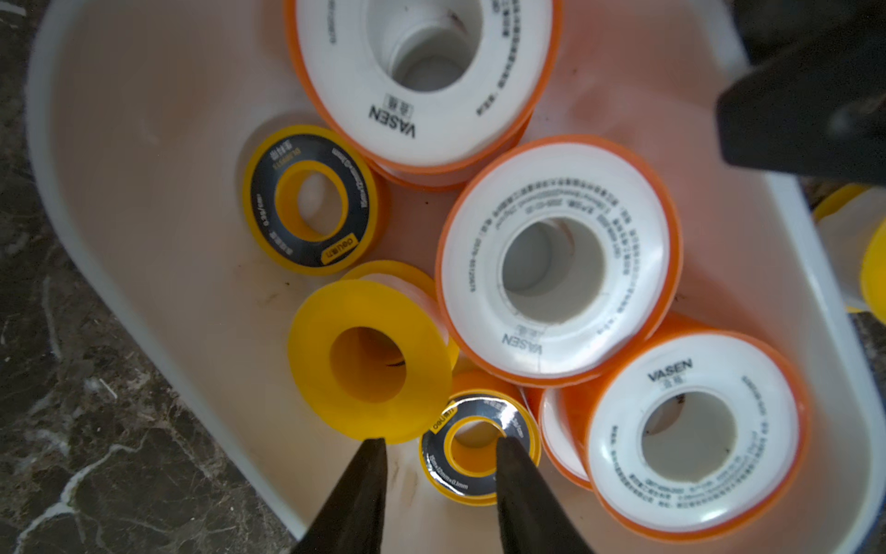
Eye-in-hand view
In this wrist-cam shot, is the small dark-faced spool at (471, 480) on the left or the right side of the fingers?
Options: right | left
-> right
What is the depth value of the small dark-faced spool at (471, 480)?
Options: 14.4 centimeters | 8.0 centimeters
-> 14.4 centimeters
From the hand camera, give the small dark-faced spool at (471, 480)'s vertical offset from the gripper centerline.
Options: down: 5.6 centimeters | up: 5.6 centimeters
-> down: 5.6 centimeters
